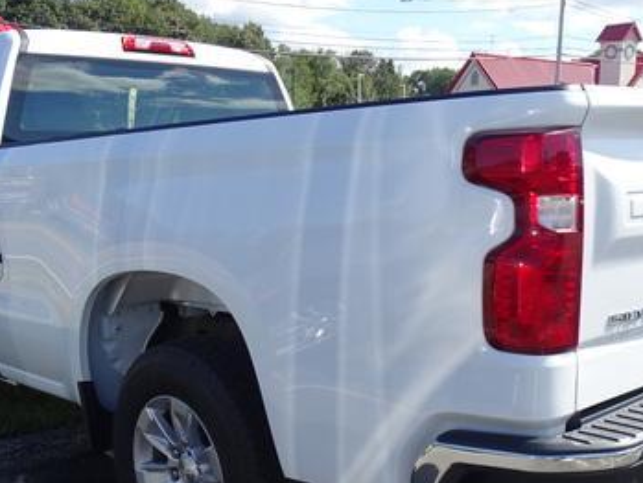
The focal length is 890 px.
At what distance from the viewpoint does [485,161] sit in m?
2.14

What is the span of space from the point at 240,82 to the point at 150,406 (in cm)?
246

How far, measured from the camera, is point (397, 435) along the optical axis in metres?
2.31

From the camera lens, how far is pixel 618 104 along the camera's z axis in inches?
86.8

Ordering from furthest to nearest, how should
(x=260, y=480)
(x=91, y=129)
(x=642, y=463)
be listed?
(x=91, y=129)
(x=260, y=480)
(x=642, y=463)

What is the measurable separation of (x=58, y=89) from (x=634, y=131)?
10.0ft

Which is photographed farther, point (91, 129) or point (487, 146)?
point (91, 129)

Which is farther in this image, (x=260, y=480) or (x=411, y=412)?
(x=260, y=480)

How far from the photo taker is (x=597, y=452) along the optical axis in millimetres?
2058

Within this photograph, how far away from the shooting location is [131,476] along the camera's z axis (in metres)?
3.31

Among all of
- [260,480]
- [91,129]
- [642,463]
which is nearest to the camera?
[642,463]

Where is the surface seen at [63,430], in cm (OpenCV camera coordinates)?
(-146, 107, 501)

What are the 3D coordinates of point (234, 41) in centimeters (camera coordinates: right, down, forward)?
(-773, -1784, 8078)

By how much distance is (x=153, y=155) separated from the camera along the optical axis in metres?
3.04

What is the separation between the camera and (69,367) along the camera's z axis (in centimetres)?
362

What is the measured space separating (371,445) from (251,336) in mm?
535

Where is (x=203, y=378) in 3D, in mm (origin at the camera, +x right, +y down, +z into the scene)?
(-382, 445, 2878)

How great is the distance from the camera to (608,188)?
2202mm

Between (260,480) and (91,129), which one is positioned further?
(91,129)

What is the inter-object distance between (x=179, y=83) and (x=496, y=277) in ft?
10.3

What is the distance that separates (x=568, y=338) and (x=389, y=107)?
74 centimetres

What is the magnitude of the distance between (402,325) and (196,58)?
3147mm

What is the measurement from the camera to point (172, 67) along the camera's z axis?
16.0 ft
